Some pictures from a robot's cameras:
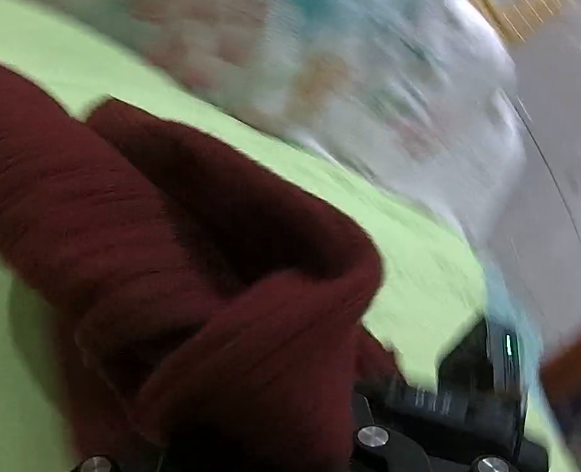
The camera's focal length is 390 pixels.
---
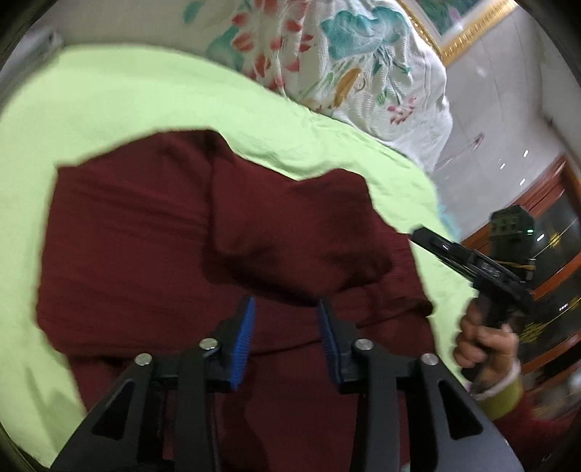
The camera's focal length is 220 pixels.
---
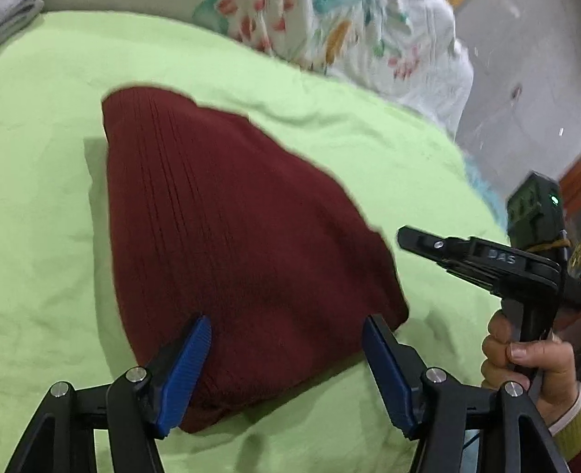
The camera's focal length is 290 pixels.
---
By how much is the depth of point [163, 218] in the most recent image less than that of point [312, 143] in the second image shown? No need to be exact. 24 centimeters
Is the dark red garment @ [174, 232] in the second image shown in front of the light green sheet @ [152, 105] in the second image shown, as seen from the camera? Yep
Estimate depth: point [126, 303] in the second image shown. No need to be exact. 12 centimeters
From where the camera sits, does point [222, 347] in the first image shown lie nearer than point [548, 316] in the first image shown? Yep
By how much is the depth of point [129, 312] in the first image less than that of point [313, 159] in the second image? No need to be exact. 30 centimeters
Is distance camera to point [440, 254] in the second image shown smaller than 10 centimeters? Nope
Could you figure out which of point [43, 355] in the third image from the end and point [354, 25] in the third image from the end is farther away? Point [354, 25] in the third image from the end
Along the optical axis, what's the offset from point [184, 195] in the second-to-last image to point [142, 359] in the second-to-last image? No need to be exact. -13 centimeters
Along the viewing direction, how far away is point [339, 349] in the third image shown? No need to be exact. 21 centimeters
